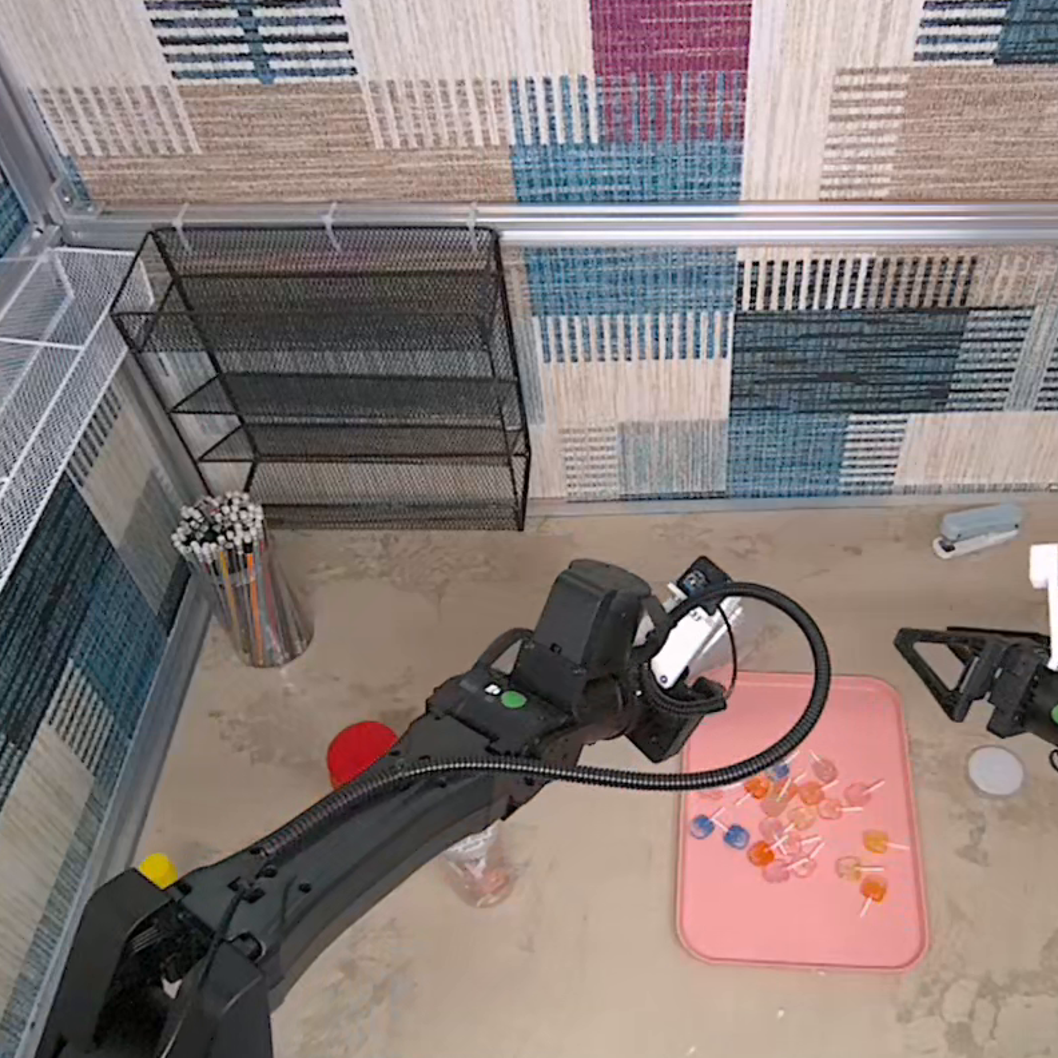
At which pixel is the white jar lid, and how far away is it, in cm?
(990, 768), 100.5 cm
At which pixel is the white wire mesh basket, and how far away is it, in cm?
(48, 345), 89.4 cm
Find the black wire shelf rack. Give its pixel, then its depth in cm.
(333, 377), 112.5 cm
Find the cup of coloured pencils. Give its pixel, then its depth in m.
(229, 533), 0.959 m
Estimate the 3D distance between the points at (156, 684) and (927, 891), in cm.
85.3
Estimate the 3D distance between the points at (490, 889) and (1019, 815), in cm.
50.3
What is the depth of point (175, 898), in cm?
45.8
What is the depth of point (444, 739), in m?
0.58
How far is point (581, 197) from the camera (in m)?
0.97
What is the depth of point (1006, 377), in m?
1.16
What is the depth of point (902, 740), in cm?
100.9
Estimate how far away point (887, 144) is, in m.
0.93
